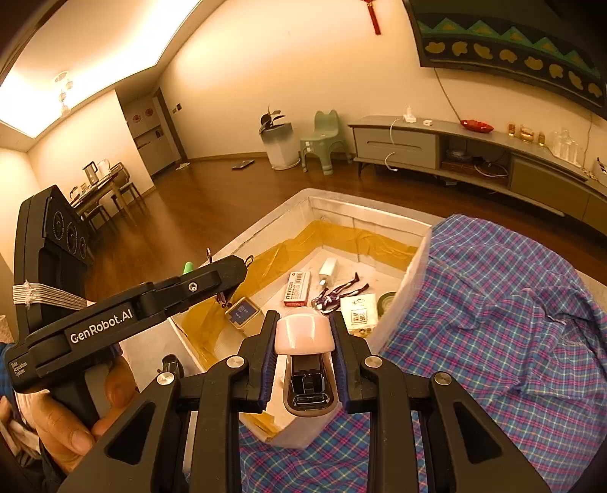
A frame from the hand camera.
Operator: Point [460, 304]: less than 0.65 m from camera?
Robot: yes
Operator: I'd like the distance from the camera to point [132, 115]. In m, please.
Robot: 3.418 m
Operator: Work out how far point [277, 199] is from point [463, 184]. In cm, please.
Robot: 142.8 cm
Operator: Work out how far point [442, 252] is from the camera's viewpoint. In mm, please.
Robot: 376 mm
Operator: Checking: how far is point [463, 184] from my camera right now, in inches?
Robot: 52.4 in
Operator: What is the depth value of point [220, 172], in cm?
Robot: 286.8 cm
